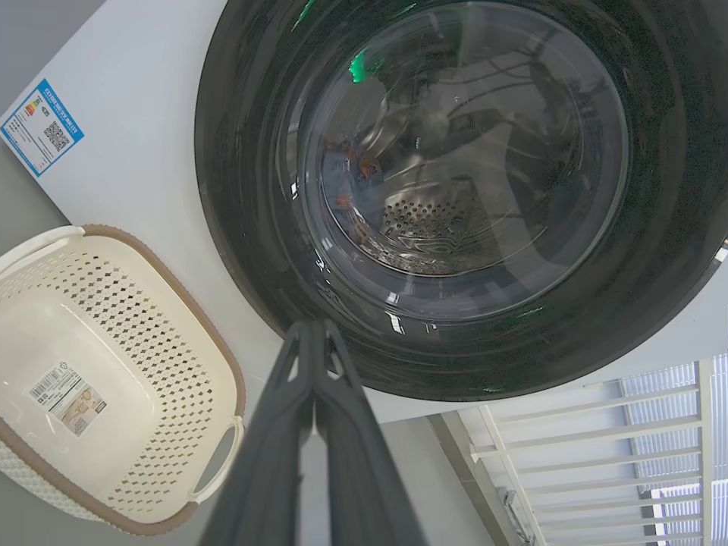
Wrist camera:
What's the distance to the spot at pixel (377, 283) from the camera position? Tell me briefly.
Answer: Close to 17.1 inches.
Is the spot at pixel (592, 283) in front of the spot at pixel (214, 374), as seen from the camera?
Answer: Yes.
What's the depth of the spot at pixel (95, 36) in this frame? Tell me briefly.
Answer: 12.1 inches, roughly.
am i right that the spot at pixel (276, 83) is further from camera than the spot at pixel (619, 312)
Answer: No.
Find the distance between the spot at pixel (377, 283) and the spot at pixel (214, 374). Answer in a sentence.
Answer: The distance is about 9.5 inches.
